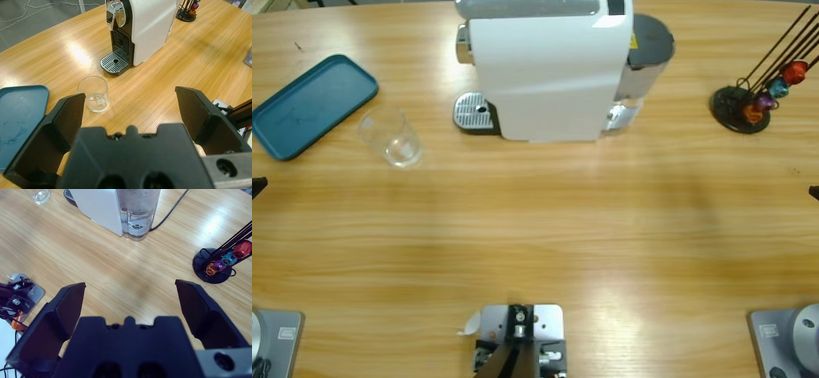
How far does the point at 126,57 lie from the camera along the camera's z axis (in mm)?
389

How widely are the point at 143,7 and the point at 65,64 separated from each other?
0.313 metres

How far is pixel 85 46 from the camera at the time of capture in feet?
1.535

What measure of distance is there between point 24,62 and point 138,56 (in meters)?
0.412

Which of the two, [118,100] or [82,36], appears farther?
[82,36]

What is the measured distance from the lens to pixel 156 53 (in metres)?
0.466

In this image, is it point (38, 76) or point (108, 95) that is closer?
point (108, 95)

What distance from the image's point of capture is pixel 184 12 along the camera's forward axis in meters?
0.574

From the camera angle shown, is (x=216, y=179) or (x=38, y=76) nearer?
(x=216, y=179)

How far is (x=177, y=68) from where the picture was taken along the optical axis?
43.4cm

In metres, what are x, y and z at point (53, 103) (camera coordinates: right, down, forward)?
(-0.228, 0.004, 0.352)

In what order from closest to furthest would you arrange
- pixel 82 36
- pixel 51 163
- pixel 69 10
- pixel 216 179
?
pixel 216 179 < pixel 51 163 < pixel 82 36 < pixel 69 10

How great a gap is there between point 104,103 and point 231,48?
596 mm

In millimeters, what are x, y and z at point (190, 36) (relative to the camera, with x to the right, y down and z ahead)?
(282, -295, 523)

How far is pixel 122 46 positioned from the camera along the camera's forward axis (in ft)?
1.201

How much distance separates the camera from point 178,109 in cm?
36.0

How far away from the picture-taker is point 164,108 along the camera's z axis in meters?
0.359

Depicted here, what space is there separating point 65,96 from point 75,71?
102mm

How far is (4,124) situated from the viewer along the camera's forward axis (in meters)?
0.315

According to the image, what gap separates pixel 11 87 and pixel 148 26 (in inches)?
17.68

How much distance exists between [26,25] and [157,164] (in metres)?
2.624

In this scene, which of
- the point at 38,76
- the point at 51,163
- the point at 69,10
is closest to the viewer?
the point at 51,163

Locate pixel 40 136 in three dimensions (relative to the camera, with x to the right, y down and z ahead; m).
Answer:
(-0.051, 0.020, 0.067)
